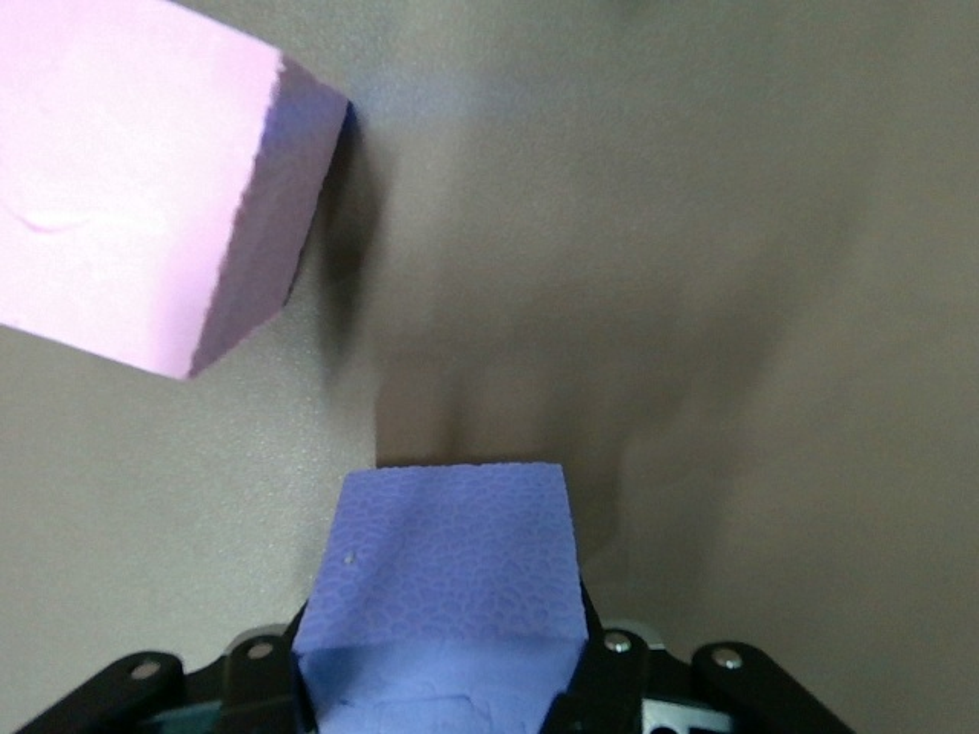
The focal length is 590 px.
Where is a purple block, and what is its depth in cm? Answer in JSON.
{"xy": [444, 623], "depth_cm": 11.0}
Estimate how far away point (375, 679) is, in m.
0.109
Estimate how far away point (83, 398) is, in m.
0.167
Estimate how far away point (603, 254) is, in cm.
16.4
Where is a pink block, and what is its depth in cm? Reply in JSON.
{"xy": [169, 144], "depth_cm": 9.4}
